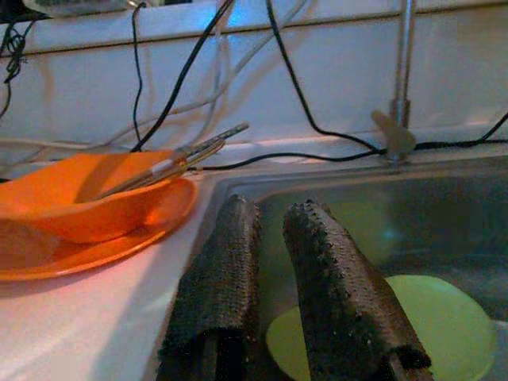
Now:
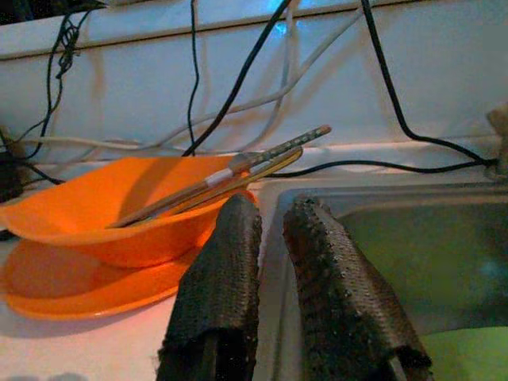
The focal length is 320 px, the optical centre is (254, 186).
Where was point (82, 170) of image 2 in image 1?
[32, 169]
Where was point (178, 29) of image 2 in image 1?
[123, 40]
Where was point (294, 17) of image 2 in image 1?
[221, 33]
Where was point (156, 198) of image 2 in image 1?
[107, 189]
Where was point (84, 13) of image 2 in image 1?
[29, 23]
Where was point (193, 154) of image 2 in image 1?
[139, 150]
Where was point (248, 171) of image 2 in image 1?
[184, 160]
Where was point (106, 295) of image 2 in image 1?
[67, 263]
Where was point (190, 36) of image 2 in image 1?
[132, 46]
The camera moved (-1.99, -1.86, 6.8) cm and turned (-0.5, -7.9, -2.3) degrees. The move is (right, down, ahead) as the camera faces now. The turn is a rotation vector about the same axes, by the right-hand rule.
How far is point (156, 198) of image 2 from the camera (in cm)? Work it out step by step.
Match in image 1: (107, 189)
Lens distortion: small
Without the rotation = (107, 189) rotated by (0.5, 7.9, 2.3) degrees = (158, 181)
Parallax in y = 181 - 198 = -17 px
Pixels from centre = 181 - 186 = -5 px
Depth = (focal length · move down - pixels from centre · move ahead) / parallax = (320 · (-1.86) - (-5) · 6.8) / (-17) = (-595.2 - (-34)) / (-17) = -561.2 / (-17) = 33.0 cm
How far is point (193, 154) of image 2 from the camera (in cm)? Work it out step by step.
Match in image 1: (139, 150)
Lens distortion: small
Without the rotation = (139, 150) rotated by (0.5, 7.9, 2.3) degrees = (188, 145)
Parallax in y = 145 - 154 = -9 px, too small to triangulate
Estimated depth ≈ 39.9 cm
